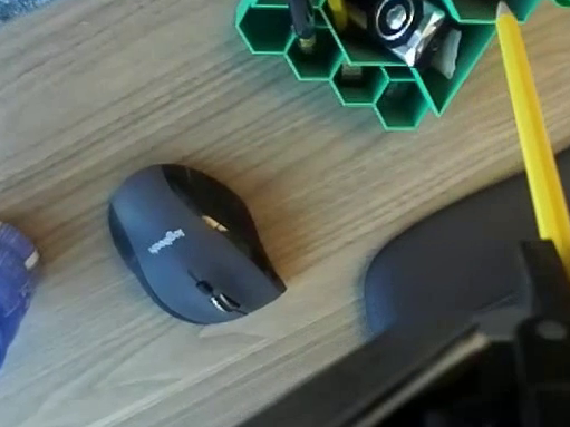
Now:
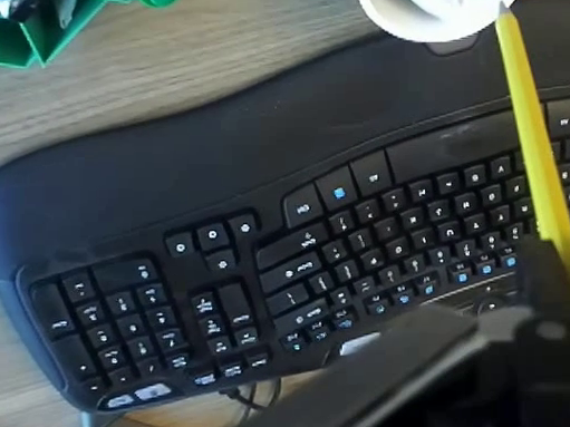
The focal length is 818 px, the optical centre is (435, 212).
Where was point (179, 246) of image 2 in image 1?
hidden
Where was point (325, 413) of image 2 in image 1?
on the gripper
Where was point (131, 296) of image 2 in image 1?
hidden
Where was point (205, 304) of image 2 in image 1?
out of view
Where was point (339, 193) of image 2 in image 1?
out of view
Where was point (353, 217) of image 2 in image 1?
out of view
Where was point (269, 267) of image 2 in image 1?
out of view
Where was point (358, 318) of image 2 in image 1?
out of view
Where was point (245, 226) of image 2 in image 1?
out of view
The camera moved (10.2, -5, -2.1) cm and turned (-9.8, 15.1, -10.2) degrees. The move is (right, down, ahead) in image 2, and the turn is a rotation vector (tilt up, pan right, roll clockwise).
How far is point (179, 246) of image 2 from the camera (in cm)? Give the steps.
In image 1: hidden, so can't triangulate
Estimated depth ≈ 50.7 cm
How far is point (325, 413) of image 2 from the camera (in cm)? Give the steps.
In image 1: it moves with the camera, so can't triangulate
Estimated depth ≈ 10.7 cm
